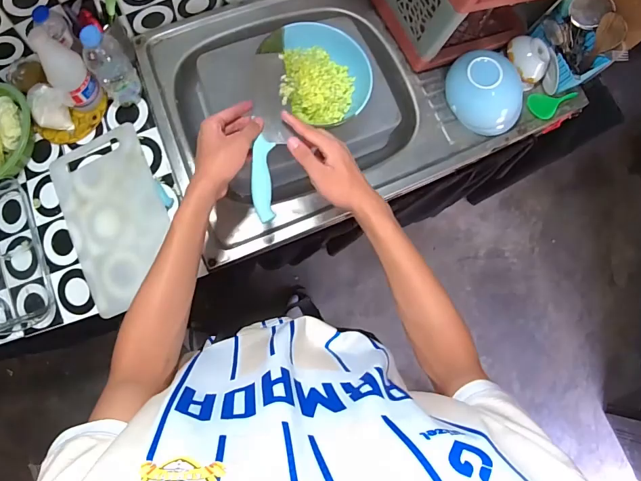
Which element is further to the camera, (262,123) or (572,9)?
(572,9)

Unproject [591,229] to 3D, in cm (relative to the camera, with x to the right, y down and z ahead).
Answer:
(144.3, -0.2, 187.3)

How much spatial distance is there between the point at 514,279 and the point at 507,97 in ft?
3.841

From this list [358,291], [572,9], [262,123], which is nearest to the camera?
[262,123]

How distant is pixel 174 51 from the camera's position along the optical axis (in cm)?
75.6

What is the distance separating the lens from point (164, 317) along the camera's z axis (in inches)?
17.52

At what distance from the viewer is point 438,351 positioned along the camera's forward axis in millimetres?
483

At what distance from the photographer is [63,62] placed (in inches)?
21.55

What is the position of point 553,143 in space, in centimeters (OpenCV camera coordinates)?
(68.7, -25.4, 105.3)

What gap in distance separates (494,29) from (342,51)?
461 millimetres

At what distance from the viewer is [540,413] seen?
5.631ft

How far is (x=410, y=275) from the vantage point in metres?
0.513

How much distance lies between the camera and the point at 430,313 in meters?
0.499

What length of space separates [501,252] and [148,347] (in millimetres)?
1644

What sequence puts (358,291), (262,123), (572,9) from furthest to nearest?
1. (358,291)
2. (572,9)
3. (262,123)

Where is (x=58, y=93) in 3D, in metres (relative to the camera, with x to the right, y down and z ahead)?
(-0.452, -0.245, 0.583)

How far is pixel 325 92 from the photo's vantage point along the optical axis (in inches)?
26.98

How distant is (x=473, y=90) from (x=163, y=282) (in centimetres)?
71.2

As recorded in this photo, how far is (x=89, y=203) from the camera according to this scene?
69.7cm

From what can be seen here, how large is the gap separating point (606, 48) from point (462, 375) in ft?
2.753

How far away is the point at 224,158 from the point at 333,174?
0.464 feet

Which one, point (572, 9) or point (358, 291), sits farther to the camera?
point (358, 291)
